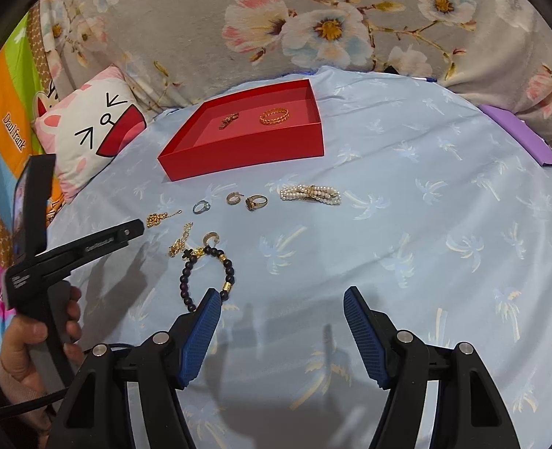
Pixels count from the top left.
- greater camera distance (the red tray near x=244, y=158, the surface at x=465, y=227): red tray near x=244, y=158
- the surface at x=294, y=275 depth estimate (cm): 18
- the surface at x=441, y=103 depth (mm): 342
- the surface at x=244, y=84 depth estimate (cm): 55
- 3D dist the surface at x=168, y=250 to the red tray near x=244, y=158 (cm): 16
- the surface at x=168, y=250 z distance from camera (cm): 23
